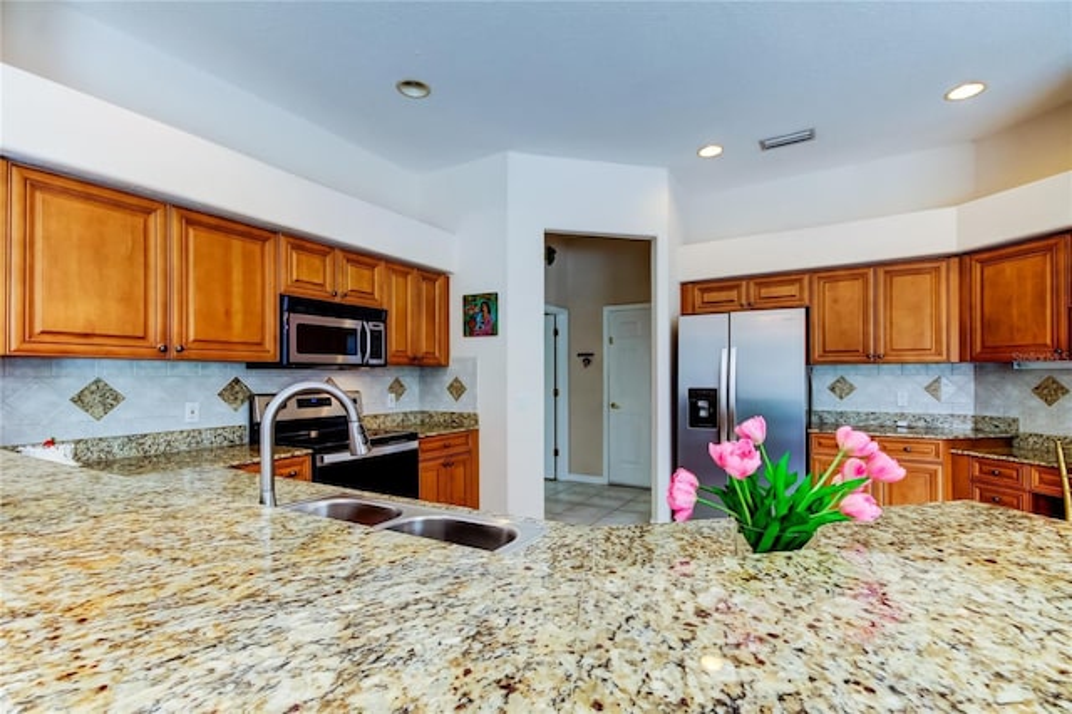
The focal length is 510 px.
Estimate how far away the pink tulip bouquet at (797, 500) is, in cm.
82.7
